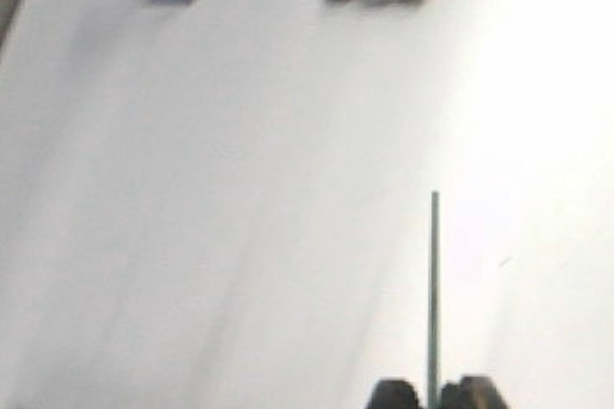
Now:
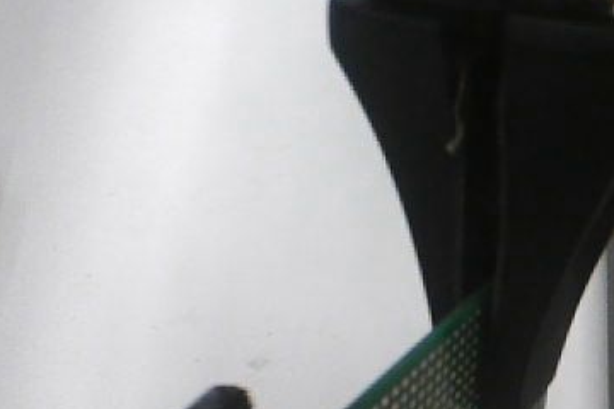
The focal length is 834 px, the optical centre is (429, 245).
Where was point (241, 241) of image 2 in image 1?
out of view
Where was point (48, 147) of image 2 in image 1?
out of view
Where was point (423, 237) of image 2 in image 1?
moved
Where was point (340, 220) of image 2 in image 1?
out of view
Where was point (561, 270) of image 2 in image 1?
moved
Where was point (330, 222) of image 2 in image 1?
out of view
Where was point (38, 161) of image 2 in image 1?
out of view
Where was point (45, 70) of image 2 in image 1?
out of view
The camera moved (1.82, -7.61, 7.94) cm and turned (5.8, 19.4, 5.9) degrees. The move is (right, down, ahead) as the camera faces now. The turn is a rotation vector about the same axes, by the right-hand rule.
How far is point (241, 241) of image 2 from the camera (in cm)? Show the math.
Same point in image 1: out of view, so can't triangulate
Depth ≈ 28.8 cm
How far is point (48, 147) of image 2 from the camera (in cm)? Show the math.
Same point in image 1: out of view, so can't triangulate
Depth ≈ 30.8 cm
